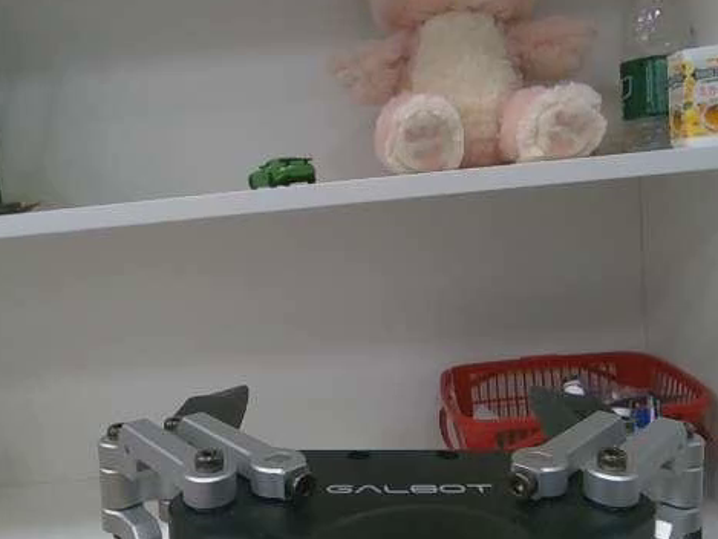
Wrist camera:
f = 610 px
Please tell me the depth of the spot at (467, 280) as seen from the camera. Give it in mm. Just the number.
719

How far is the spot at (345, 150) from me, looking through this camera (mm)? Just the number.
702

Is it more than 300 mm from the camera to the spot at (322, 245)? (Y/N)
Y.

